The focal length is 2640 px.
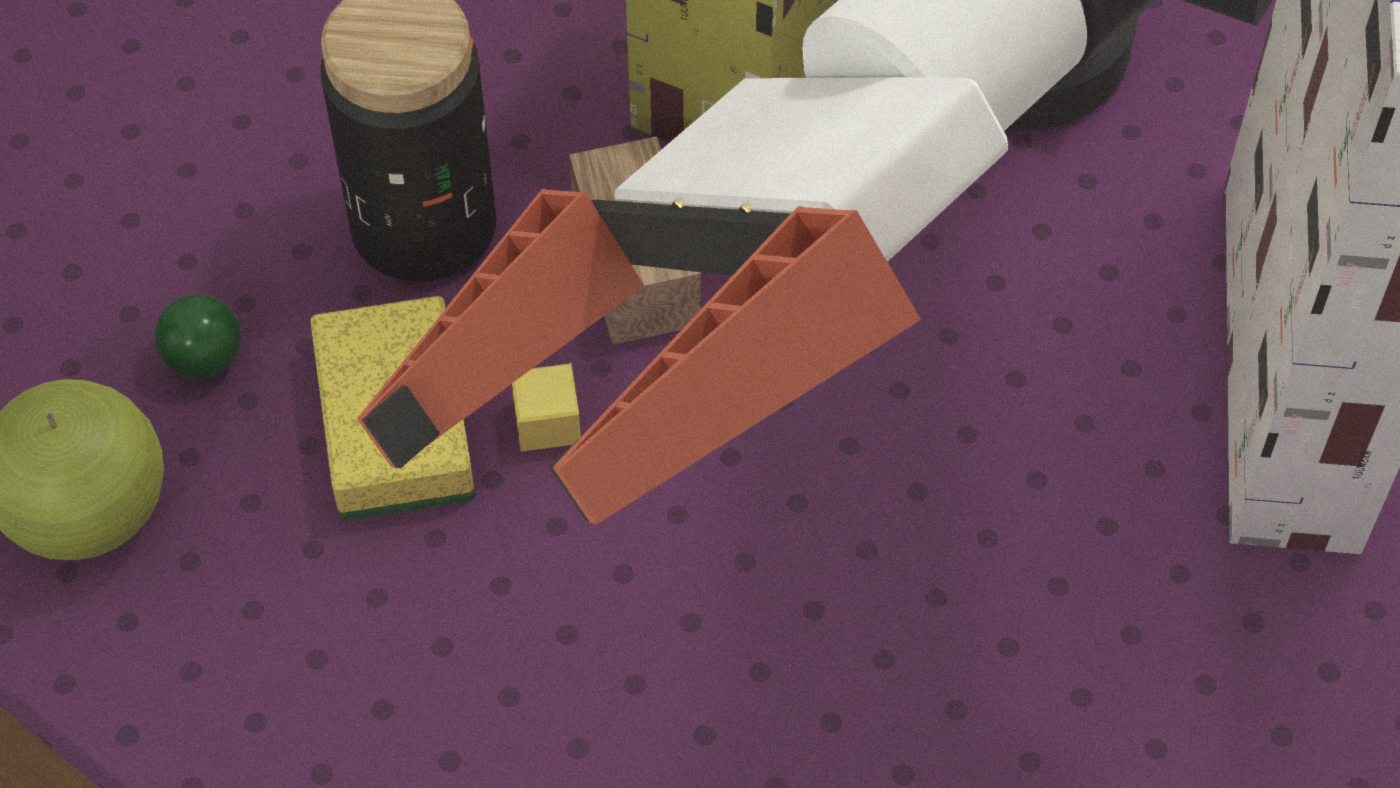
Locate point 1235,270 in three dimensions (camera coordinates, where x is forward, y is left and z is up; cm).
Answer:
(113.4, -23.0, 5.3)

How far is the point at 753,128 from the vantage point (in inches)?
29.24

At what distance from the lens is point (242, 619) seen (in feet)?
3.511

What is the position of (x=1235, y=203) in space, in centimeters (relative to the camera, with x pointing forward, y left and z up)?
(115.0, -23.3, 8.3)

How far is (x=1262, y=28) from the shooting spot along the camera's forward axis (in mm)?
1235

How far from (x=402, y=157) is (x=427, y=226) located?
49mm

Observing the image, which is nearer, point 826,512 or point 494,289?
point 494,289

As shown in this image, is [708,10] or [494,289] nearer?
[494,289]

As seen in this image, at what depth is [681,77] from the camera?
3.789 feet

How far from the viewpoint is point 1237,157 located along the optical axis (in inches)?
45.50

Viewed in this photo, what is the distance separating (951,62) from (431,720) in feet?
1.413

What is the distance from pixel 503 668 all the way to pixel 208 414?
17.7 cm

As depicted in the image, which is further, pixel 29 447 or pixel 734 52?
pixel 734 52

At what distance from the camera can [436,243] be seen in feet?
3.706

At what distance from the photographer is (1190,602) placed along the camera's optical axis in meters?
1.074

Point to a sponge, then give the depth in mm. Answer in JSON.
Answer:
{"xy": [347, 388], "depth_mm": 1095}

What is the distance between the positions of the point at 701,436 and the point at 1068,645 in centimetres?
45.4

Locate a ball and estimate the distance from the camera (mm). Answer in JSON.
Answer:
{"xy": [197, 336], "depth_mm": 1103}

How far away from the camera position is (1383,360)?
0.965m
